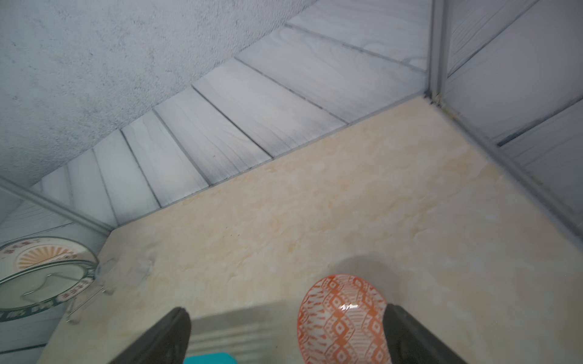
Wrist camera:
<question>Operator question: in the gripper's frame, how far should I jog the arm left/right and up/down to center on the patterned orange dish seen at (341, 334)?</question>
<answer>6.9 cm to the right; 18.8 cm down.</answer>
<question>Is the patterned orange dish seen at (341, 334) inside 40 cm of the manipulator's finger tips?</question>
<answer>Yep.</answer>
